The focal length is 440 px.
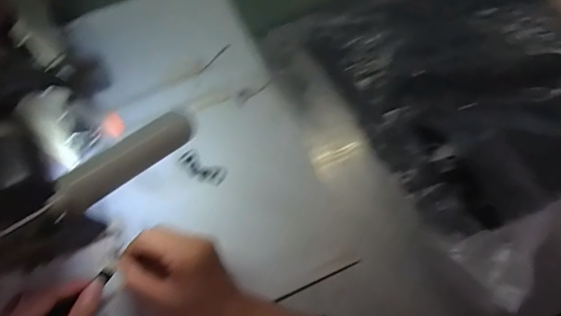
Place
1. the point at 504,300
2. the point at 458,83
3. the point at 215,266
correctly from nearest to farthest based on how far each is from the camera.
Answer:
the point at 215,266, the point at 504,300, the point at 458,83

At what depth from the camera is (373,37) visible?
0.474m

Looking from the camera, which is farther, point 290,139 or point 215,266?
point 290,139

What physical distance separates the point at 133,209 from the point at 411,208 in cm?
27.9

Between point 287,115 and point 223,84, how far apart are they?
0.270 feet

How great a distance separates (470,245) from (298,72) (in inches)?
10.19

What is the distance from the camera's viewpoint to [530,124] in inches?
17.17

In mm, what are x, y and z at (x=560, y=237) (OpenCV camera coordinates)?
(264, 75, 415)

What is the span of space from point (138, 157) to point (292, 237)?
228 millimetres

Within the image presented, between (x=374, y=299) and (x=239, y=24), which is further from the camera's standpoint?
(x=239, y=24)

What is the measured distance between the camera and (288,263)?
0.429 m

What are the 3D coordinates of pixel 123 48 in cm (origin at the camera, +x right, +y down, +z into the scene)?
(-18.1, -12.6, 49.8)

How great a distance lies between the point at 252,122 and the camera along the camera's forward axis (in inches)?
18.91

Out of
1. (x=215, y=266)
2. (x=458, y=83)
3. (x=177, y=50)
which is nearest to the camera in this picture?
(x=215, y=266)

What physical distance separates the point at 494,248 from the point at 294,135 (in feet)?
0.735

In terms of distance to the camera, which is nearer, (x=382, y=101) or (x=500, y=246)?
(x=500, y=246)

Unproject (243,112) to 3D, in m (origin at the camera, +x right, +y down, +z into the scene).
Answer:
(-0.042, -0.051, 0.486)

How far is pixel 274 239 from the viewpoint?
0.440 metres

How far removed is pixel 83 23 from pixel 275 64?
0.223 meters

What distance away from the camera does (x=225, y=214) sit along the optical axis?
0.444 metres

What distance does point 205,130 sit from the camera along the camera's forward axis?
1.549 feet

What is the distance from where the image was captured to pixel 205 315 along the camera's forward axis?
33.3 cm

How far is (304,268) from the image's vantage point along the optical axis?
425 mm
